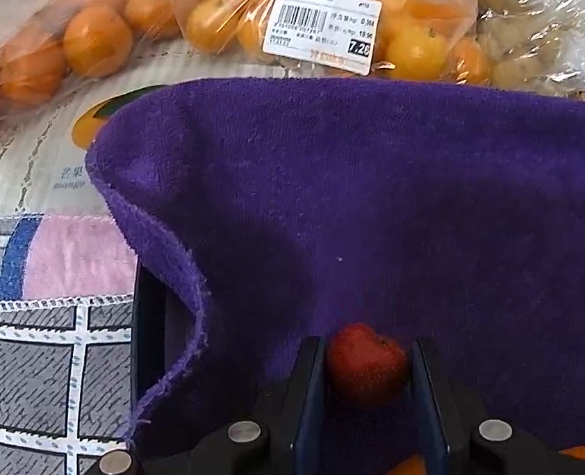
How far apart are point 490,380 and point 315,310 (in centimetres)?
6.5

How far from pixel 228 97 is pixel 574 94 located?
0.572 ft

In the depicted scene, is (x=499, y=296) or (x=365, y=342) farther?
(x=499, y=296)

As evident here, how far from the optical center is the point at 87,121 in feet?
0.618

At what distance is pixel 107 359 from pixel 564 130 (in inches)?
8.26

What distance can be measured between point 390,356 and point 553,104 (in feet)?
0.447

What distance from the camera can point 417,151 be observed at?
163 mm

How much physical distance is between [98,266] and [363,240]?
10.1cm

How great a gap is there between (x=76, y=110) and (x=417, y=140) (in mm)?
169

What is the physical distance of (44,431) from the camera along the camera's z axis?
119mm

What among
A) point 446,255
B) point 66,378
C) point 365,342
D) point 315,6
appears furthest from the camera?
point 315,6

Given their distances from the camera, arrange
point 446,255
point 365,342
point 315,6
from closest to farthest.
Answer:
point 365,342, point 446,255, point 315,6

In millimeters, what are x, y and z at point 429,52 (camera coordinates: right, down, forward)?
(61, -88, 180)

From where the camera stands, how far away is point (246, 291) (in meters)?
0.139

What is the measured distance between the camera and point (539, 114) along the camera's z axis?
157 mm

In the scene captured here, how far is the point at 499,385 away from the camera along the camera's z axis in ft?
0.419

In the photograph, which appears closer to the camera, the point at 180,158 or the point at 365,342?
the point at 365,342

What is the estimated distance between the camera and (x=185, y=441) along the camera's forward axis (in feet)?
0.299

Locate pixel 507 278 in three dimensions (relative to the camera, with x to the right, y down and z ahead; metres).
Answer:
(0.082, 0.016, 0.148)

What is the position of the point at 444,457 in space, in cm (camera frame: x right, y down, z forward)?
(2.6, 4.1, 6.7)

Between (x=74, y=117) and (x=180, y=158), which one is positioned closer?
(x=180, y=158)

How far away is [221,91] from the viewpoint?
147mm

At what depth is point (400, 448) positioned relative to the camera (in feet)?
0.388
